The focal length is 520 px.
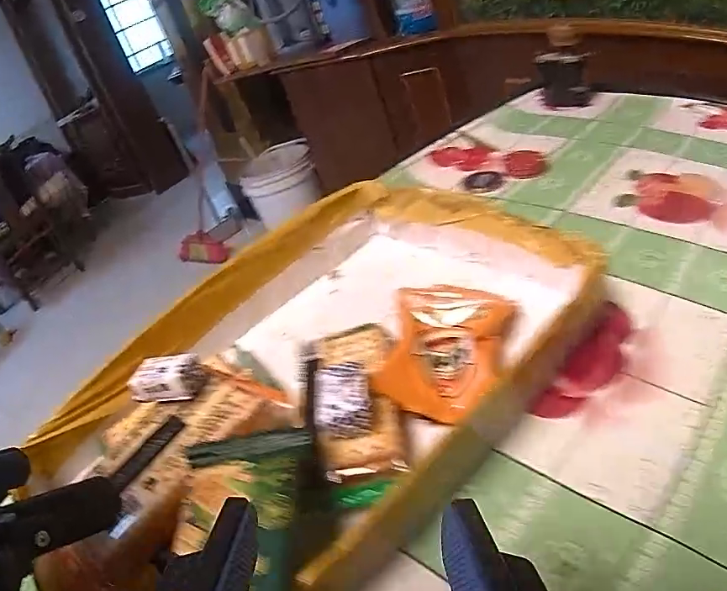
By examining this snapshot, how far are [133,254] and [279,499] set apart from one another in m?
2.907

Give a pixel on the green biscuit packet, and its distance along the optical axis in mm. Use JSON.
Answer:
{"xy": [281, 514], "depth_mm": 159}

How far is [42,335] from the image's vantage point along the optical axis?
2343 mm

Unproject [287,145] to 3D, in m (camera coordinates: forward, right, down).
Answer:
(2.028, -0.298, -0.612)

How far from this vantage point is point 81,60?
303.4cm

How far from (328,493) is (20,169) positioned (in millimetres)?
3143

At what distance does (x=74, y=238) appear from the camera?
3208 millimetres

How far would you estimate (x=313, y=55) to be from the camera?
4.914 ft

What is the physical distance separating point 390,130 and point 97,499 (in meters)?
1.466

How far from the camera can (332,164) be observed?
1.751 meters

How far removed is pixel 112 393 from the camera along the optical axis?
0.271 meters

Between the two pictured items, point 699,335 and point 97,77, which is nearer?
point 699,335

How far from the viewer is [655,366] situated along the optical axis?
21.5cm

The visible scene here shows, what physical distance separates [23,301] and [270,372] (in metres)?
3.390

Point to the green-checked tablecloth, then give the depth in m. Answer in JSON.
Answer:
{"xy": [709, 387], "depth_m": 0.194}

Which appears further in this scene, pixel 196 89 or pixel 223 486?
pixel 196 89

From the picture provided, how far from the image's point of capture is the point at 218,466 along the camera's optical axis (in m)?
0.184

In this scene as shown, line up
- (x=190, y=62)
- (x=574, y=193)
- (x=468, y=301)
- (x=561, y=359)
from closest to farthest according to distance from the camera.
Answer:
1. (x=561, y=359)
2. (x=468, y=301)
3. (x=574, y=193)
4. (x=190, y=62)

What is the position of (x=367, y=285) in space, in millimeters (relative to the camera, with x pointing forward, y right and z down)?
(326, 3, -6)
